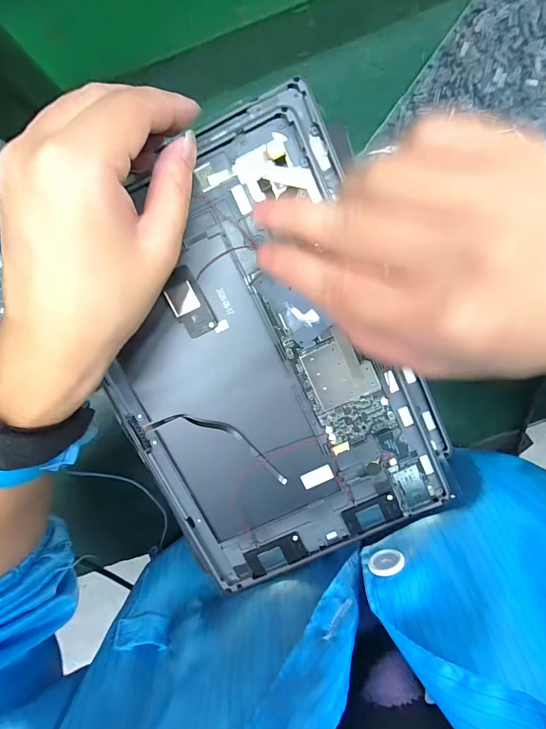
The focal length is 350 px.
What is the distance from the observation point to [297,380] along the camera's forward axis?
21.7 cm

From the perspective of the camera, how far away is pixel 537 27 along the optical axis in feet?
0.844

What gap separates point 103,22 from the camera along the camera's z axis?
290 millimetres

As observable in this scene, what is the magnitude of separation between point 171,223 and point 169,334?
0.075 meters

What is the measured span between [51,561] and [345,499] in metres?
0.198

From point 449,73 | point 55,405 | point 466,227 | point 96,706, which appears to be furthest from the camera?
point 449,73

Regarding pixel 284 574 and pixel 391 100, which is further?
pixel 391 100

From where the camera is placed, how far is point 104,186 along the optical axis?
0.126 meters

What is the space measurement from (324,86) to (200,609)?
1.311 feet

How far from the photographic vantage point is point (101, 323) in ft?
0.490

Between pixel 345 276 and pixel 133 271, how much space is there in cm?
8.8

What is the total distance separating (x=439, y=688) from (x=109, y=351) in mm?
194

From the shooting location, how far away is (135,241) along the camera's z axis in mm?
144

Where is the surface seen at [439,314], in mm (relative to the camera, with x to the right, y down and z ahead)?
(52, -16, 110)

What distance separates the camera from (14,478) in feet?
0.552

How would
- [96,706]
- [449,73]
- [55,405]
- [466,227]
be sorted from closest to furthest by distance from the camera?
1. [466,227]
2. [55,405]
3. [96,706]
4. [449,73]

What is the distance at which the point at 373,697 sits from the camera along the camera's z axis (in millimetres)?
149

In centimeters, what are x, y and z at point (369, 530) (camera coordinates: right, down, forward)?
(6.5, 11.1, 23.3)

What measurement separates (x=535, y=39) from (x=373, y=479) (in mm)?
341

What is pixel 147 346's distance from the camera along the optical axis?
0.707 feet

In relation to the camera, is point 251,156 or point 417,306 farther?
point 251,156

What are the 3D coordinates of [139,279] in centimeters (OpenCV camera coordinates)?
(-5.8, -3.7, 15.2)
